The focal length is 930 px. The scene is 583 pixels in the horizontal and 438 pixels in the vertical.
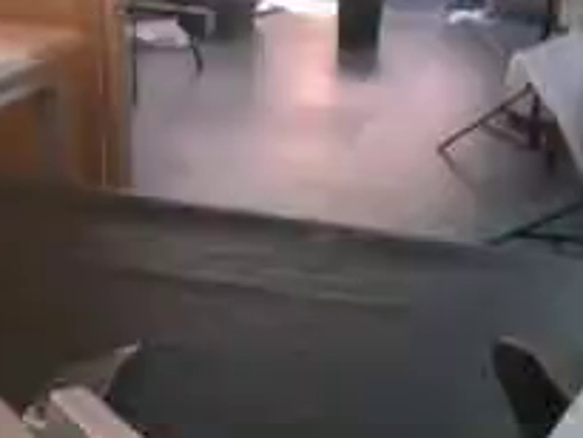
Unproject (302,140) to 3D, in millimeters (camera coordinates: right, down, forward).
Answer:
(41, -314, 3671)

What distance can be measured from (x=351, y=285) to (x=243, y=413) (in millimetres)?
155

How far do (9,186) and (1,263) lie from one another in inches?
5.86

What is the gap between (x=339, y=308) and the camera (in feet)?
1.842

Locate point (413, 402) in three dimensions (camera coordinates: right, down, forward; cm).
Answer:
(6.0, 9.0, 47.1)

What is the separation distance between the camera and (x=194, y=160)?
11.165 feet

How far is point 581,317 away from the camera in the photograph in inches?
22.10

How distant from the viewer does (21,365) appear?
0.490 meters

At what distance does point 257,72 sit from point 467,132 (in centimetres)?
135.3

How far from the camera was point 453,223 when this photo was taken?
9.671 feet

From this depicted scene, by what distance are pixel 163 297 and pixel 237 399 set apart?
0.118 meters

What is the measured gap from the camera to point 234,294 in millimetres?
574

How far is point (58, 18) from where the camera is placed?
150.0 cm

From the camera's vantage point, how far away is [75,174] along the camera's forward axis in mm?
1360

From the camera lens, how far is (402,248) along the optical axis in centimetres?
64.5

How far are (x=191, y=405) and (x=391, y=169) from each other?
9.804 ft

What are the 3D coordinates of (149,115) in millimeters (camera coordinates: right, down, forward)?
(-610, -446, 3929)
